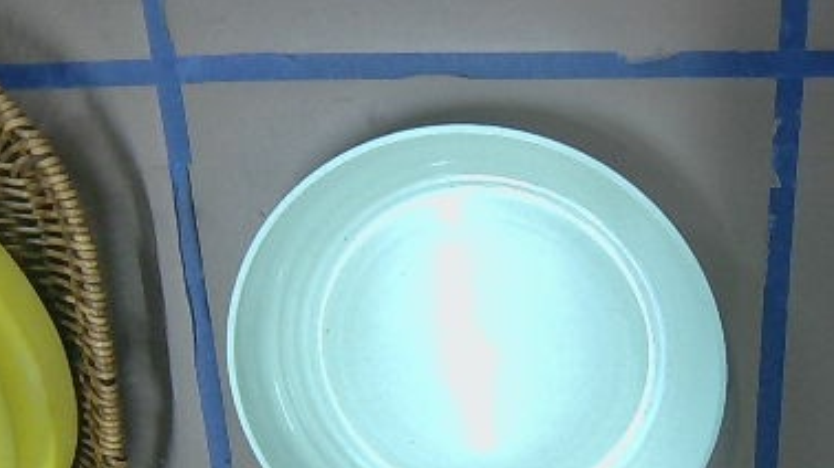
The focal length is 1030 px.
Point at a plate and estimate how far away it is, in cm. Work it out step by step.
Pixel: (479, 363)
Opposite edges: (228, 358), (724, 358)
Size in the image = 724 - 228 = 496 px
Real size ≈ 19.6 cm
Distance from the camera = focal length * real size / size in the image = 1030 * 19.6 / 496 = 40.7 cm
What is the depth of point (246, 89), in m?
0.397
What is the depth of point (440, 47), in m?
0.386
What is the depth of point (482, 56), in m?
0.385
